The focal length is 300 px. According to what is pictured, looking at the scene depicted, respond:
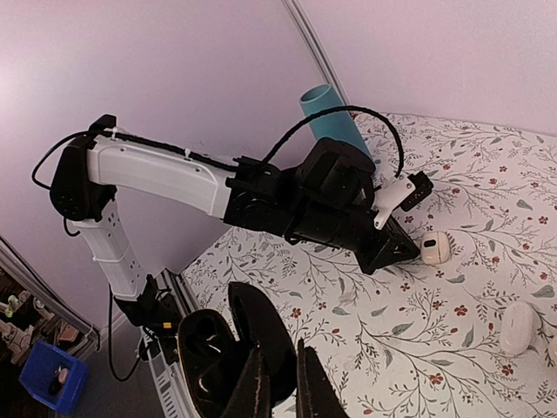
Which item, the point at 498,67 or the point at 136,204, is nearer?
the point at 498,67

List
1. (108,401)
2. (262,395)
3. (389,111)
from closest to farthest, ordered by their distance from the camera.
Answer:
(262,395) < (108,401) < (389,111)

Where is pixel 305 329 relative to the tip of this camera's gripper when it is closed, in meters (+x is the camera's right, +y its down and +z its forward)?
(0.039, 0.135, 0.336)

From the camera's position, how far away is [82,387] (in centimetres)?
54.0

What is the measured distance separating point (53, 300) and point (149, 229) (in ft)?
1.126

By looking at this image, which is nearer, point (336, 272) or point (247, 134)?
point (336, 272)

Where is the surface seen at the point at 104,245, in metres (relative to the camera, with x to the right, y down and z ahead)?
(-0.270, 0.058, 0.399)

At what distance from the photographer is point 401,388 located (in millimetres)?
291

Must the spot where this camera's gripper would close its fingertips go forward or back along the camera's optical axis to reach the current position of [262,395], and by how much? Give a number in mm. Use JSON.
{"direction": "back", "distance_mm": 28}

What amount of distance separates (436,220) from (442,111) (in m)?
0.346

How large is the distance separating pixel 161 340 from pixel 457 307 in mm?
552

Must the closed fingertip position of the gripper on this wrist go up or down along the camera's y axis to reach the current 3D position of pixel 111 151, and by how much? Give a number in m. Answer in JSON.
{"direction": "up", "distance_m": 0.116}

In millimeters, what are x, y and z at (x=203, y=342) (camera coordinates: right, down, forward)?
(-30, 53, 106)

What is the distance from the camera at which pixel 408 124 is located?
702mm

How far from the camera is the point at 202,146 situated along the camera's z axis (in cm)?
74.0

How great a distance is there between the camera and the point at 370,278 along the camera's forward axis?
0.441 metres

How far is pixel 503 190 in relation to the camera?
40.7cm

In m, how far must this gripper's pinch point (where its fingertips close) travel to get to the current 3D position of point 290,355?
0.008

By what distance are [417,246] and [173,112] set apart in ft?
2.011

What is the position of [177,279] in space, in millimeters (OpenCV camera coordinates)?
(-260, 182, 709)

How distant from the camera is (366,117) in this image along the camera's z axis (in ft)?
2.735

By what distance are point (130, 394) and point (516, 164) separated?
0.880 m

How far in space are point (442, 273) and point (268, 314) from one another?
0.368 m

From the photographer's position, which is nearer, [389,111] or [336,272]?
[336,272]

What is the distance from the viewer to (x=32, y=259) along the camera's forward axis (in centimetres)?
57.0

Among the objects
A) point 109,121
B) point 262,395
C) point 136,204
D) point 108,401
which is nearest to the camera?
point 262,395

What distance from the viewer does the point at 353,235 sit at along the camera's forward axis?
366 millimetres
